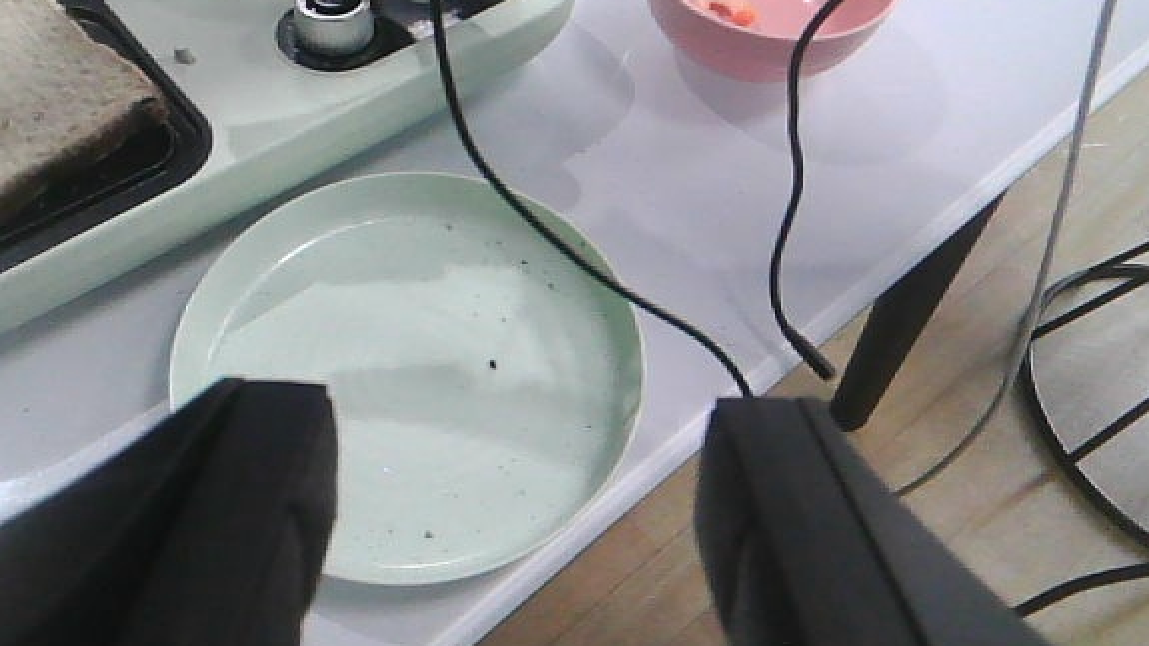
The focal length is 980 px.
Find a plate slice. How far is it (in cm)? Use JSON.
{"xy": [480, 369], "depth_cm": 40.3}
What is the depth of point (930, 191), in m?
0.490
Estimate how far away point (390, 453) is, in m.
0.378
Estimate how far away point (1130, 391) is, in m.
1.348
